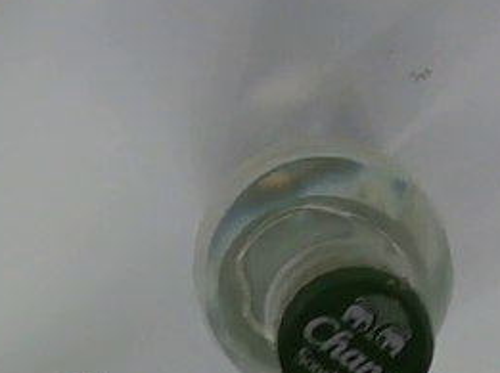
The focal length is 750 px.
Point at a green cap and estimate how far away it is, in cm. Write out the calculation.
Location: (353, 343)
Opposite edges: (276, 343), (431, 343)
Apparent size = 431 - 276 = 155 px
Physical size: about 2.5 cm
Distance = focal length * physical size / apparent size = 750 * 2.5 / 155 = 12.1 cm
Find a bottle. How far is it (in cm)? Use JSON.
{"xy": [322, 266], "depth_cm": 12.7}
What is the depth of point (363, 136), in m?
0.275
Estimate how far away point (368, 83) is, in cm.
27.1
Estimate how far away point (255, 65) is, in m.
0.269
